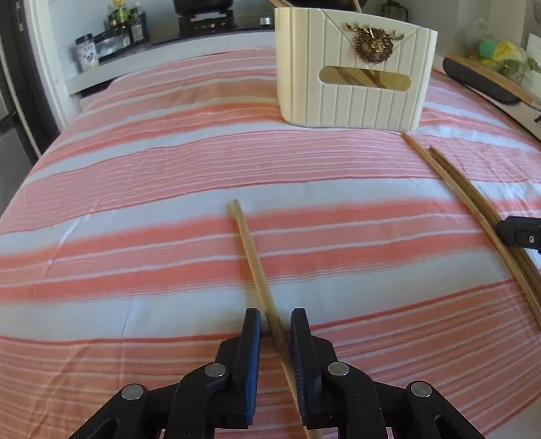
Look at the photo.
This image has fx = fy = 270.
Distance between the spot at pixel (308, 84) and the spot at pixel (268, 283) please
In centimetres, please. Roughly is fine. About 19 cm.
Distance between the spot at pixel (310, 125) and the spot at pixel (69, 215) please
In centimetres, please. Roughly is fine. About 24 cm.
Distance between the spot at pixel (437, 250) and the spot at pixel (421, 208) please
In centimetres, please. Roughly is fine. About 4 cm.
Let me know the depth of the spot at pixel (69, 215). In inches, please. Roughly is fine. It's about 7 in away.
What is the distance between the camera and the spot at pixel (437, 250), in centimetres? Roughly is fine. 15 cm or so.
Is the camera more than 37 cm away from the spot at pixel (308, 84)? no
